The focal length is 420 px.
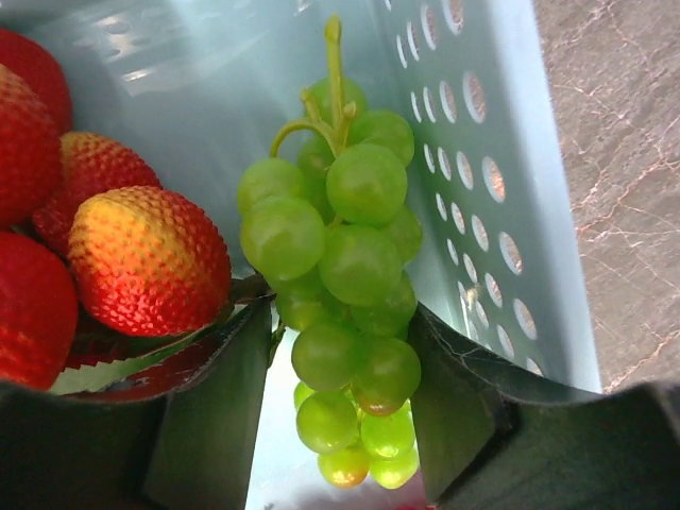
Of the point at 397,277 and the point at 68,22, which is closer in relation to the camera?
the point at 397,277

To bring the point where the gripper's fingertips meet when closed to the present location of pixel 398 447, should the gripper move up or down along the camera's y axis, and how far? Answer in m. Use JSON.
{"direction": "down", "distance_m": 0.042}

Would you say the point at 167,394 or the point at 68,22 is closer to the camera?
the point at 167,394

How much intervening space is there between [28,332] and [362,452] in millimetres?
100

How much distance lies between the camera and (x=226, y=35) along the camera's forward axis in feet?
0.430

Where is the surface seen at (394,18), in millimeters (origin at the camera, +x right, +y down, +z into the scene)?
(16, -70, 121)

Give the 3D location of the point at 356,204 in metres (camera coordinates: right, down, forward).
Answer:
(0.004, -0.013, 0.104)

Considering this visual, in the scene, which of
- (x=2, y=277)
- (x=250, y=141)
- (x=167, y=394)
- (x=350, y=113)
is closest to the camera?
(x=167, y=394)

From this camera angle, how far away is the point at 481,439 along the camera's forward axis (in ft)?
0.204

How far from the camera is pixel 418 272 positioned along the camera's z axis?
6.17 inches

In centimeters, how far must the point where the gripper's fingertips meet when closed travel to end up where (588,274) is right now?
9.5

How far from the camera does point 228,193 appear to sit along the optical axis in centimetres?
14.8

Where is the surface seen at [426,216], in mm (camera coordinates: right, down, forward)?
(31, -15, 151)

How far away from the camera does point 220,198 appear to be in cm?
14.8

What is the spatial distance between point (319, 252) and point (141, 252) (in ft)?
0.147

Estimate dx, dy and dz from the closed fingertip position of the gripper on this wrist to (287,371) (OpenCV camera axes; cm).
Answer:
(-1.9, 2.9, 1.7)

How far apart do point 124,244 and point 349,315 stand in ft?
0.204

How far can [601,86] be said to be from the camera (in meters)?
0.133

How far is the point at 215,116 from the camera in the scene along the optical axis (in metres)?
0.139

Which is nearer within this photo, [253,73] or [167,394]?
[167,394]

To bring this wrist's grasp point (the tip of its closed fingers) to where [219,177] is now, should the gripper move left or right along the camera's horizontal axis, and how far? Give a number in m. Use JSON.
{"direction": "left", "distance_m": 0.041}

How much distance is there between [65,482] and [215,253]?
3.18 inches

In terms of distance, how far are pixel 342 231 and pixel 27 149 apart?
0.259 ft

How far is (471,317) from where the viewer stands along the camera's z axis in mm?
145

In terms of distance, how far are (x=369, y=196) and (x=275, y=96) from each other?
5.8 centimetres

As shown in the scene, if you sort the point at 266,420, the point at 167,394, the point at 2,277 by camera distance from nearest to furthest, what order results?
the point at 167,394, the point at 2,277, the point at 266,420

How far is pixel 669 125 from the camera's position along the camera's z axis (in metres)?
0.136
